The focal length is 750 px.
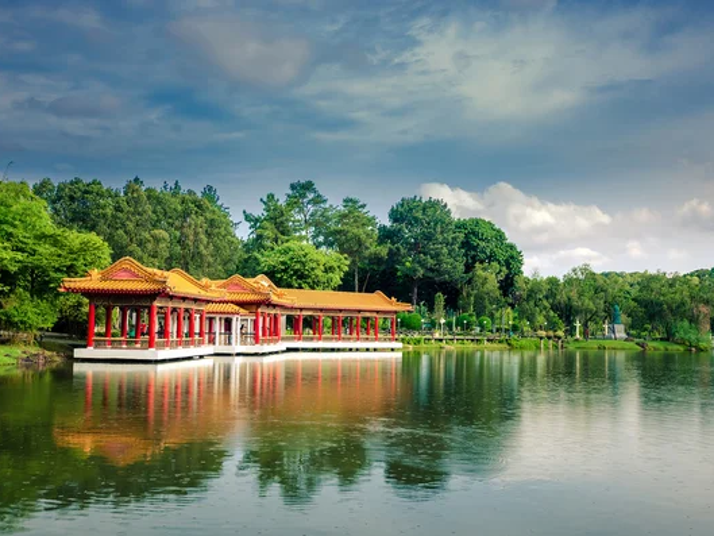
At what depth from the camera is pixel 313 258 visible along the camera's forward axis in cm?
6794

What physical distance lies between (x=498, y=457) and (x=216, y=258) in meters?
63.1

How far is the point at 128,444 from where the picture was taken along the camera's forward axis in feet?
47.7

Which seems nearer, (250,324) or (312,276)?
(250,324)

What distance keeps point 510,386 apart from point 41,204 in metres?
27.9

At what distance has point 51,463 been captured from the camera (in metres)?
12.6

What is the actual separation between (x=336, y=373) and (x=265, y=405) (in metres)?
14.9

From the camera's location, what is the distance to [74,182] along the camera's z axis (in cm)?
6939

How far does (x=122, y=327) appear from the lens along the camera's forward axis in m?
42.9

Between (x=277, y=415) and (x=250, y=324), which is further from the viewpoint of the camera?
(x=250, y=324)

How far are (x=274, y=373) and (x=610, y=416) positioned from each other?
17.0 m

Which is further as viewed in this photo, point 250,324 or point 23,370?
point 250,324

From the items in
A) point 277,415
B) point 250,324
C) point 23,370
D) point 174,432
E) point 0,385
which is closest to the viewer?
point 174,432

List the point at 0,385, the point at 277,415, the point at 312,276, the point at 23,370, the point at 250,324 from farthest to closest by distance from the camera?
the point at 312,276 → the point at 250,324 → the point at 23,370 → the point at 0,385 → the point at 277,415

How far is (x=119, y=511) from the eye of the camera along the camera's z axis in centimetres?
996

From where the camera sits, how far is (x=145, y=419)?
17968 millimetres

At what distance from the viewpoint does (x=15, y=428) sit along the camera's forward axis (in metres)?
16.0

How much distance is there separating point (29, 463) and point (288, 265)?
55372 mm

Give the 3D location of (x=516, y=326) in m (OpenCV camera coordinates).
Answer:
(16.43, 5.99, 77.64)

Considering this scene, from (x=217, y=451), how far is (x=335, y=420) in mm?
5098

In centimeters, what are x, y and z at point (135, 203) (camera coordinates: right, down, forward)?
(-1958, -573, 6589)

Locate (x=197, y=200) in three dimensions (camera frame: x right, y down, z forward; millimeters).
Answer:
(-16884, -7150, 79068)

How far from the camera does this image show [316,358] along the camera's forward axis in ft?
164
